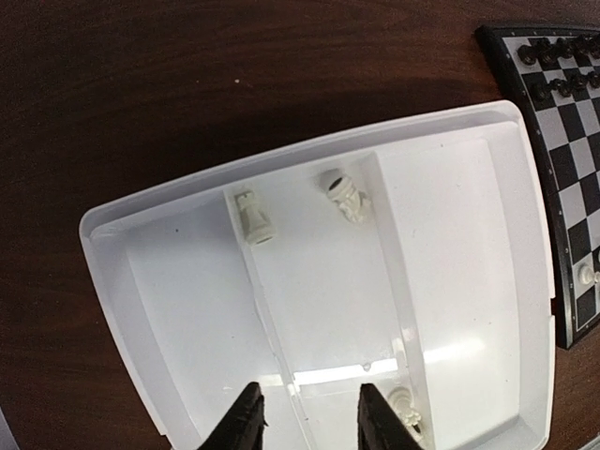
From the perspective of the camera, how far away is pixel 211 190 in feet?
0.479

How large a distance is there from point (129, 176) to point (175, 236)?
52 mm

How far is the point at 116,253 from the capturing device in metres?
0.165

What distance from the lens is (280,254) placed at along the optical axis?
187 millimetres

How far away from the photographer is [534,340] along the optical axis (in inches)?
7.38

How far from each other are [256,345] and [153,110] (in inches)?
6.54

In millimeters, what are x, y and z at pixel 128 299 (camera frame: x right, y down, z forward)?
(-107, 39, 164)

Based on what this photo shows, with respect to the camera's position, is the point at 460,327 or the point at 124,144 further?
the point at 460,327

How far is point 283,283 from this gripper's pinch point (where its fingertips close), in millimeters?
99

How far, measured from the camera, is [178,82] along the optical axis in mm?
179

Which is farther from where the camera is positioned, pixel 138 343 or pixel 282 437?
pixel 282 437

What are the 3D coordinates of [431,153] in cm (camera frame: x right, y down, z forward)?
(8.1, -5.4, 19.3)

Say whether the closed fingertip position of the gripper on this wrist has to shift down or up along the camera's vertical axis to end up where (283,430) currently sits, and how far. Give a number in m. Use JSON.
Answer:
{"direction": "down", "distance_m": 0.085}

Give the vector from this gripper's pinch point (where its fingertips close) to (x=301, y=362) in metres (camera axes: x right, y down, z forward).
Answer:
(-0.006, 0.029, 0.098)

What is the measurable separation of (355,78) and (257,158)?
98 mm

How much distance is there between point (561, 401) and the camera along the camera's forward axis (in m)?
0.224

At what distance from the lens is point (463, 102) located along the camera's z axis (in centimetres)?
19.8

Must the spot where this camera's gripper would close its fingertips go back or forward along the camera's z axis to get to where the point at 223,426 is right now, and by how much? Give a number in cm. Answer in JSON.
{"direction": "back", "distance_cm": 2.7}

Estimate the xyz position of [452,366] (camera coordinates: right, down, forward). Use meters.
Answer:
(0.105, 0.097, 0.202)

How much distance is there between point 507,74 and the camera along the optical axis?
18.6 cm

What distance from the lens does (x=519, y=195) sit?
0.178m

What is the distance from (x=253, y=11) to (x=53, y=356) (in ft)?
0.976

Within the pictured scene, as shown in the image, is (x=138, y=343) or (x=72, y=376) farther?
(x=72, y=376)

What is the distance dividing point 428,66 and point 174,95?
0.177 meters

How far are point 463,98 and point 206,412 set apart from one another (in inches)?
11.38
